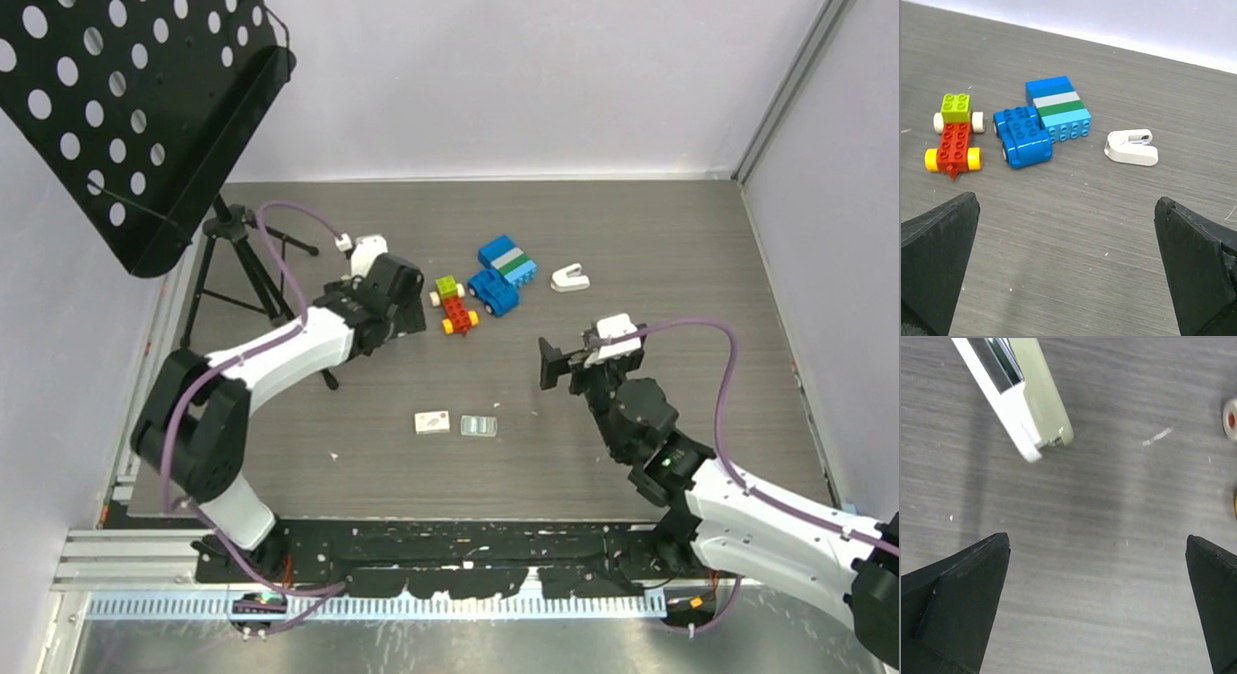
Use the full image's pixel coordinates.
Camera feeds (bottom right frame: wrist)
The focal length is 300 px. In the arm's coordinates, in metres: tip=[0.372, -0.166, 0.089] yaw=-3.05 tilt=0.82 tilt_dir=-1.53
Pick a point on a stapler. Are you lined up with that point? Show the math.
Stapler: at (1033, 401)
Spot straight below the gripper: (1090, 527)
Error right in the image ≈ -0.037 m
Error up in the image ≈ 0.081 m
Image right, in the arm's axes = (cos(yaw), sin(yaw)) = (cos(-3.05), sin(-3.05)) = (-0.996, -0.091)
Image up, in the arm's axes = (-sin(yaw), cos(yaw)) = (0.091, -0.996)
Move = error right × image right + error up × image up = -0.037 × (-0.996, -0.091) + 0.081 × (0.091, -0.996) = (0.044, -0.077) m
Target = tip + move = (0.372, -0.166) + (0.044, -0.077) = (0.416, -0.243) m
Length of the move = √(0.044² + (-0.077)²) = 0.089 m
Lined up (within 0.02 m)? 0.089 ≥ 0.02, so no
